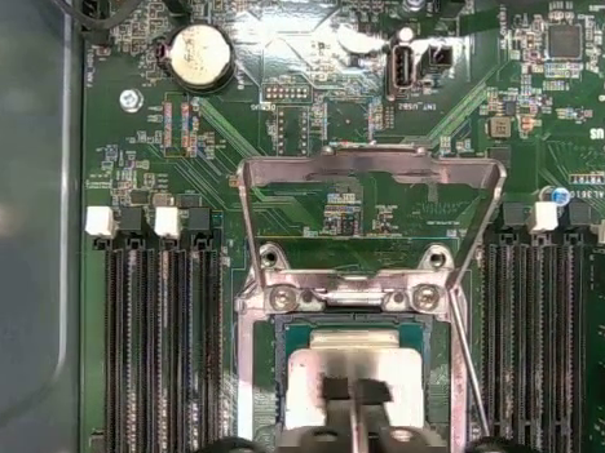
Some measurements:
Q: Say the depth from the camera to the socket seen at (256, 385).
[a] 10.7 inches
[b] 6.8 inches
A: [b] 6.8 inches
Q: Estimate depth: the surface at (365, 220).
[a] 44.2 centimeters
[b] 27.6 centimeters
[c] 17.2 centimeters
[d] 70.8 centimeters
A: [c] 17.2 centimeters
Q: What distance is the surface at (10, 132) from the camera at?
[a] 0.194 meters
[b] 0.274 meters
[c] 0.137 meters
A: [c] 0.137 meters
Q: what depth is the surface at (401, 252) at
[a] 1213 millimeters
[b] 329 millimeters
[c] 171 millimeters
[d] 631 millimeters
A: [c] 171 millimeters
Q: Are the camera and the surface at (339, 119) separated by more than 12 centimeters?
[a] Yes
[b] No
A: [a] Yes
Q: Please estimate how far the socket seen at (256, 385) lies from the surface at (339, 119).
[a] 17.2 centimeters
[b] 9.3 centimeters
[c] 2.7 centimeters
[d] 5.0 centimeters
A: [b] 9.3 centimeters
